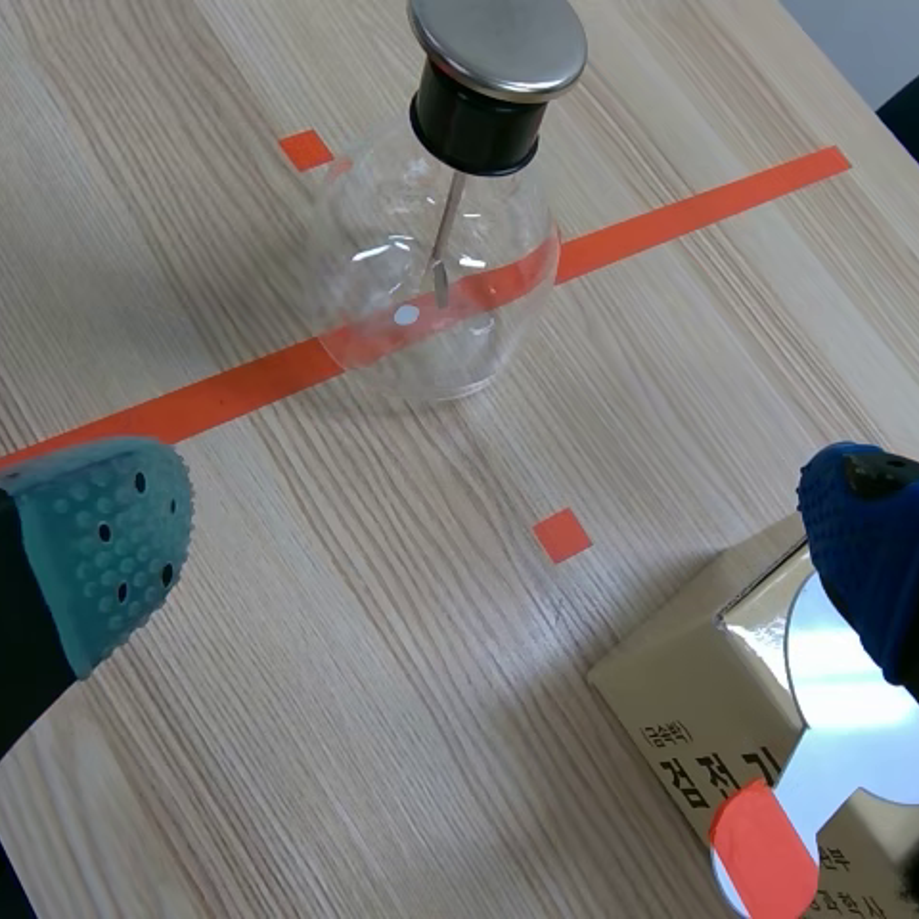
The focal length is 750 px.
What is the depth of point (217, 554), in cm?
26.6
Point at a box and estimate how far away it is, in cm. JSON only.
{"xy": [695, 684], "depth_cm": 22.1}
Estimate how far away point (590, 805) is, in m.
0.269
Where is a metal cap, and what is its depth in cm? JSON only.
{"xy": [512, 48], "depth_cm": 19.9}
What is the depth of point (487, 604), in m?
0.289
